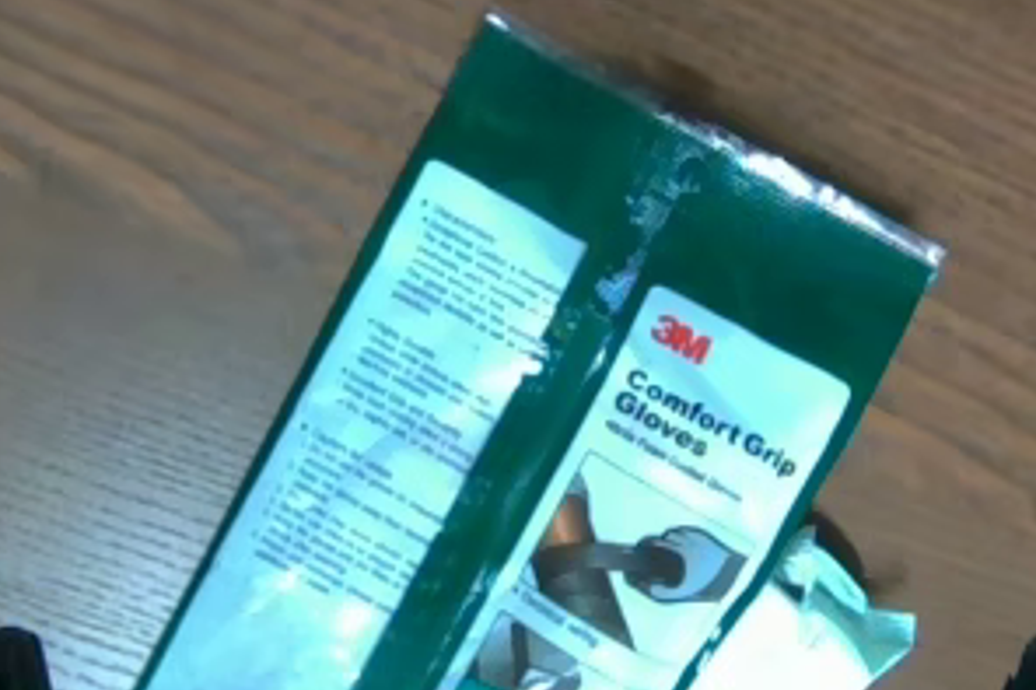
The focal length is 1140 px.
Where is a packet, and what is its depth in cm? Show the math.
Pixel: (624, 309)
Edge pixels: (256, 461), (683, 688)
Span in pixels = sqrt((683 - 256)^2 + (688 - 461)^2) = 484 px
Physical span ≈ 12.9 cm
Depth = focal length * physical span / span in pixels = 1140 * 12.9 / 484 = 30.4 cm
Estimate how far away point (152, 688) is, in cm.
31.1
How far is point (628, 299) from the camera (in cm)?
29.9
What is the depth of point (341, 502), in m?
0.307
